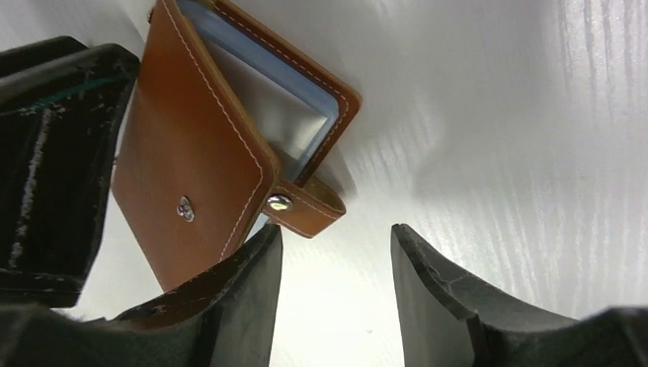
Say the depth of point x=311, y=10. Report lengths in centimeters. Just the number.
13.2
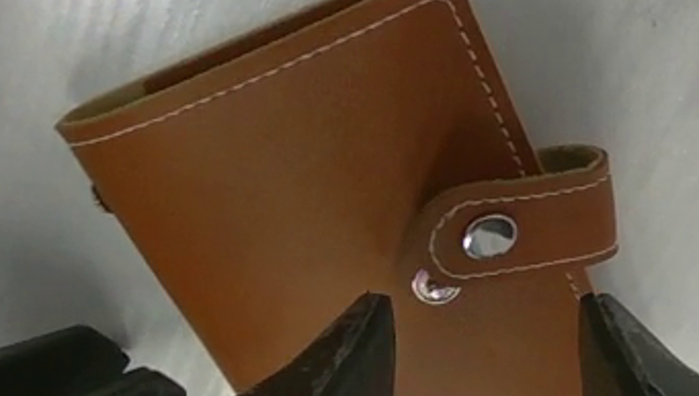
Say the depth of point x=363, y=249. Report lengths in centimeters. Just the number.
16.2
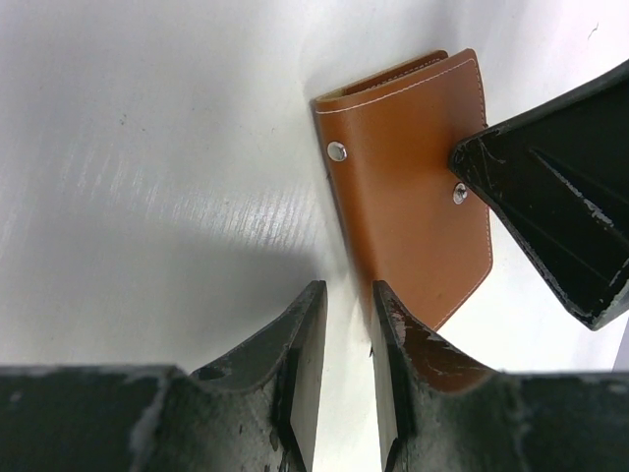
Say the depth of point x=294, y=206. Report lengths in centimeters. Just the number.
13.9
